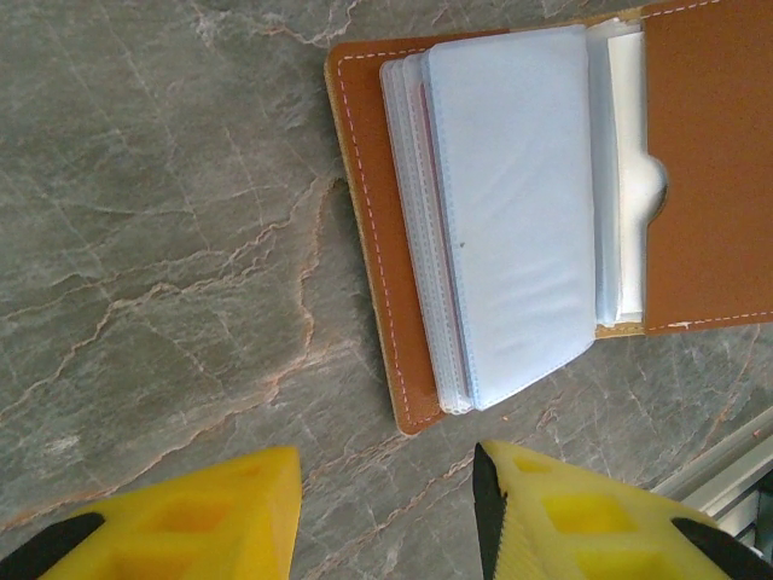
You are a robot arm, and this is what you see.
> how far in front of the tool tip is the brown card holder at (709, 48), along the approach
Approximately 8.4 cm
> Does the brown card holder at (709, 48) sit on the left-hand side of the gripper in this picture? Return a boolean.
False
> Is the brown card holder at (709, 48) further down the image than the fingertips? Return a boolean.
False
